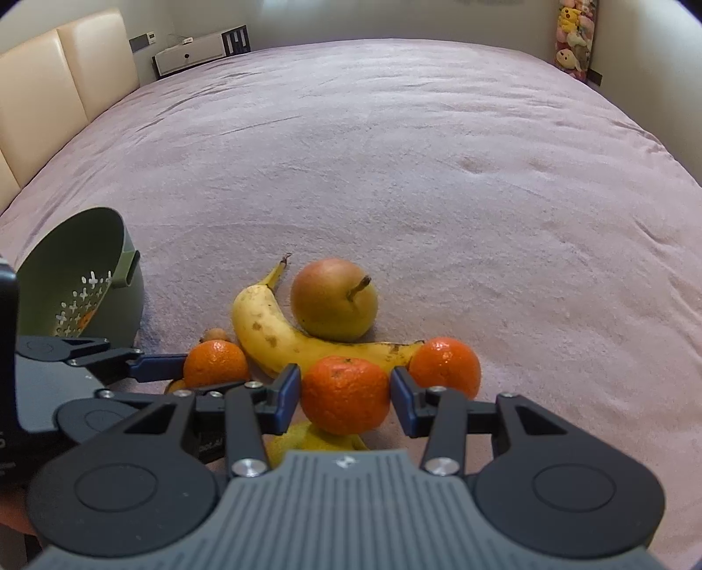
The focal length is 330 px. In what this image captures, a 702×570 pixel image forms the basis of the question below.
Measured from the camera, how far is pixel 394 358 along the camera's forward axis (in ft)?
0.675

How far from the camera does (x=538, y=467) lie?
5.2 cm

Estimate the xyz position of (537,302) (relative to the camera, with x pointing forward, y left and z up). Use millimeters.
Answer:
(240, -158, -6)

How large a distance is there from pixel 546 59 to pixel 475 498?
101.01 inches

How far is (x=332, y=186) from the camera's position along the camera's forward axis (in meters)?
0.365

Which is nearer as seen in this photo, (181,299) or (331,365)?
(331,365)

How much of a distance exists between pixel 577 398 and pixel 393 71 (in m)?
0.799

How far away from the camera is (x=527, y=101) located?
544 mm

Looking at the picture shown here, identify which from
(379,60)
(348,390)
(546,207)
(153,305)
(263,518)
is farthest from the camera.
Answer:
(379,60)

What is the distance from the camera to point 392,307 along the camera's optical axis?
0.255 m

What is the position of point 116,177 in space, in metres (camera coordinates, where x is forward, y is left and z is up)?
(0.494, 0.452, 0.230)

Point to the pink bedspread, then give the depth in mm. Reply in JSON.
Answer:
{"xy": [395, 153], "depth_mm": 400}

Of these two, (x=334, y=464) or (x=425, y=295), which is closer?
(x=334, y=464)

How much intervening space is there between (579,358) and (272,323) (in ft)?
0.772

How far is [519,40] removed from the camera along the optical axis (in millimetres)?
1445

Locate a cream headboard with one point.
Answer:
[57,74]

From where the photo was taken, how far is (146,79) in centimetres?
132.8

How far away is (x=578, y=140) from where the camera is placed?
434mm

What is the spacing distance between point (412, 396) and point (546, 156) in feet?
1.511
